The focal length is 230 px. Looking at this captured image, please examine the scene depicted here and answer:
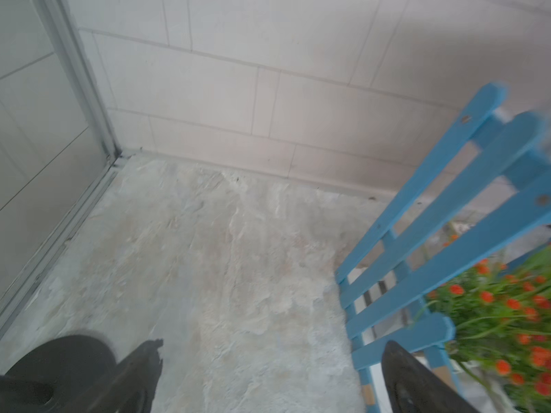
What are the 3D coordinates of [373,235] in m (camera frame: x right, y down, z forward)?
(0.124, 0.035, 0.293)

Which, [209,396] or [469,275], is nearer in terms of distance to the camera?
[469,275]

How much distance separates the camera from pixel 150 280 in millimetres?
334

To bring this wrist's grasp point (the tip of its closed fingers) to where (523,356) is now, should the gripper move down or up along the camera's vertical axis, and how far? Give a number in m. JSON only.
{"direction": "down", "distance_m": 0.063}

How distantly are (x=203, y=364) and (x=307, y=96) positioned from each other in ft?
1.378

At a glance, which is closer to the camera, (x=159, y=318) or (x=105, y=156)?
(x=159, y=318)

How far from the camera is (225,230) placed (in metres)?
0.407

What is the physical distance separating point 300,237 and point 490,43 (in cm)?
39.9

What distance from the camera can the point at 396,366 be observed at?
7.9 centimetres

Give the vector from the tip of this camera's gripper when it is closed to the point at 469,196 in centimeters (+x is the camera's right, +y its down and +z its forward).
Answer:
(14.9, -6.0, 8.3)

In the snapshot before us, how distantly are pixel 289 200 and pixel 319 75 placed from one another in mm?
217

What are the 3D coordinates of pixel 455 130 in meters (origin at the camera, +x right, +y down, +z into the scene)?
(0.149, -0.059, 0.194)

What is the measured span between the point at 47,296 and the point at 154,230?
15.2cm

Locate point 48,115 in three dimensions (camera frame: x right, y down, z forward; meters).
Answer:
(-0.341, -0.129, 0.347)

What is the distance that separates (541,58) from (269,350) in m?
0.575

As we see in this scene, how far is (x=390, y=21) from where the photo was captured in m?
0.344

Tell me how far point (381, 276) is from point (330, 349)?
125mm

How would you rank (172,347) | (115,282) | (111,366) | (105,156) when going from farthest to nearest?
(105,156) > (115,282) > (172,347) > (111,366)

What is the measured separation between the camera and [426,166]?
8.77 inches

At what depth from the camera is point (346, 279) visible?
1.167ft

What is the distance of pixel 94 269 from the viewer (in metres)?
0.332

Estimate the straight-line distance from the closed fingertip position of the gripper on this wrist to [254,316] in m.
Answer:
0.251

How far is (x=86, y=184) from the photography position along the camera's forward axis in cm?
44.2

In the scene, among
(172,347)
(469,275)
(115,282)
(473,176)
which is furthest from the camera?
(115,282)

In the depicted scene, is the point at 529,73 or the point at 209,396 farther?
the point at 529,73

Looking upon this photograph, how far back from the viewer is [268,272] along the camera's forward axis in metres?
0.369

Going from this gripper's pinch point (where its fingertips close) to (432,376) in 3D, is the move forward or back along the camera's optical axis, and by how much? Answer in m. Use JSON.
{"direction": "back", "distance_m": 0.026}
